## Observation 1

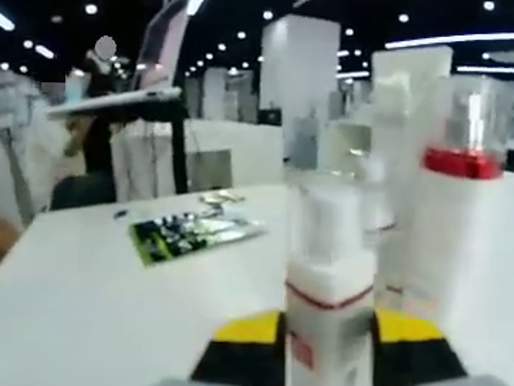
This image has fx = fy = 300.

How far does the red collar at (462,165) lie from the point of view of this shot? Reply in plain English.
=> The red collar at (462,165) is at a depth of 10.7 centimetres.
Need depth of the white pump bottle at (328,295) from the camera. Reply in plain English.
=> The distance from the camera to the white pump bottle at (328,295) is 9.2 centimetres.
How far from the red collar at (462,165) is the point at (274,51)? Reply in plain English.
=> The distance separating the point at (274,51) and the red collar at (462,165) is roughly 482.2 centimetres.
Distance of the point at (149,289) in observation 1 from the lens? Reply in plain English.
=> The camera is separated from the point at (149,289) in observation 1 by 24.0 centimetres.
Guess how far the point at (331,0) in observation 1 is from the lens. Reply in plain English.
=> From the lens, the point at (331,0) in observation 1 is about 379.6 centimetres away.
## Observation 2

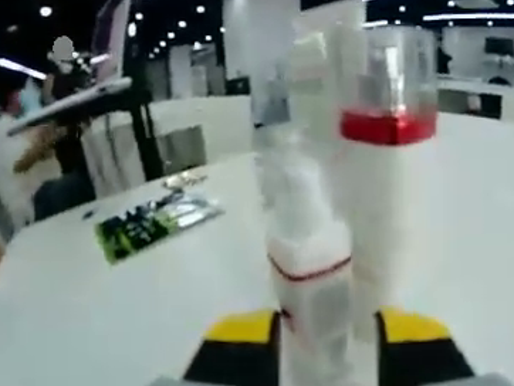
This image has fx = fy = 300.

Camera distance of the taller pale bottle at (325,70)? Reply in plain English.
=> The estimated depth of the taller pale bottle at (325,70) from the camera is 13.7 centimetres.
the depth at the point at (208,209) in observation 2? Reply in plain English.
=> The camera is separated from the point at (208,209) in observation 2 by 36.8 centimetres.
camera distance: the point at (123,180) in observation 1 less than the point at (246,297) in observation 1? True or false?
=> false
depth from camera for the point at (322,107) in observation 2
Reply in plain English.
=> The range from the camera to the point at (322,107) in observation 2 is 14.1 centimetres.
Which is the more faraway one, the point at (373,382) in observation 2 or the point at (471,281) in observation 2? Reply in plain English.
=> Out of the point at (373,382) in observation 2 and the point at (471,281) in observation 2, the one further from the camera is the point at (471,281) in observation 2.
